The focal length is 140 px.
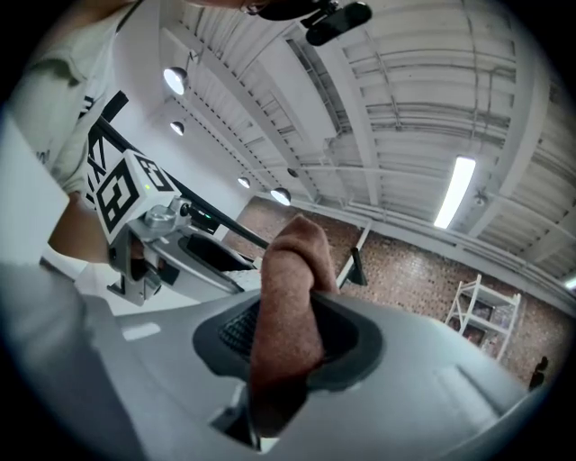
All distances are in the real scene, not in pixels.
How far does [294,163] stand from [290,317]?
11.509 ft

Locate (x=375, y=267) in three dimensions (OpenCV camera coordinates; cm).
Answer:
(171.0, 86.8, 236.9)

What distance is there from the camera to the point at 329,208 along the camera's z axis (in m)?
3.592

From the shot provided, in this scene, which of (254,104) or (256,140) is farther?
(256,140)

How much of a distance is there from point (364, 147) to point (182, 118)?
6.125 metres

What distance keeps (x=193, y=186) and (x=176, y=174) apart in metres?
0.841

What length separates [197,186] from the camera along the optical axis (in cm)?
481.4

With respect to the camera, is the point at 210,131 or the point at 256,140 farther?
the point at 210,131

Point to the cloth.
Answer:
(288, 305)

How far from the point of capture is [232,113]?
277.8cm

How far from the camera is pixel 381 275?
7.369ft

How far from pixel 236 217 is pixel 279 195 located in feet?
13.272

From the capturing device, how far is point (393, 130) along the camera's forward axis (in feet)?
4.301

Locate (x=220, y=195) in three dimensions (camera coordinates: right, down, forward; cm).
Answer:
(-304.9, -126.4, 556.3)

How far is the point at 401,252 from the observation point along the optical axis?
7.234 ft

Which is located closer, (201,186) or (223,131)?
(223,131)

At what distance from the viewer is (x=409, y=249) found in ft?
7.015

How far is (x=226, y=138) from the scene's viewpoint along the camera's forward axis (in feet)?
11.671
